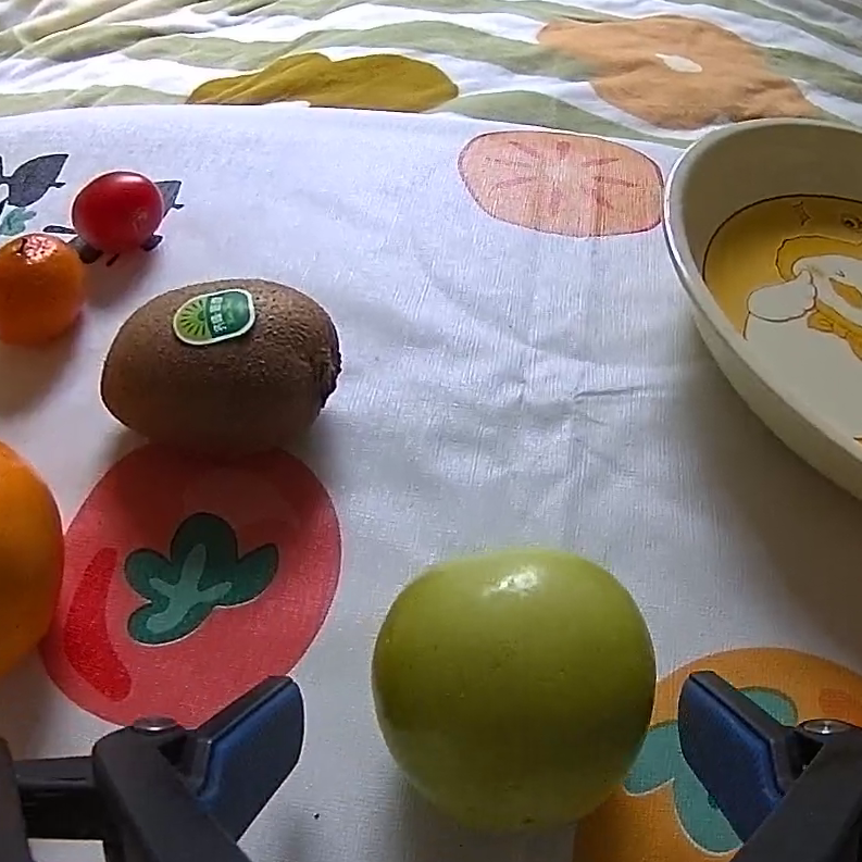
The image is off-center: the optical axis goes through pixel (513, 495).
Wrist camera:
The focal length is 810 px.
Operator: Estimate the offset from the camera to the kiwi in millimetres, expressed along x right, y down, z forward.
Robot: -66, -33, 183
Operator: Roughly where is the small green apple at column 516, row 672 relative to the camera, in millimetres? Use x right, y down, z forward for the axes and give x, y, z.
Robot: 4, 26, 126
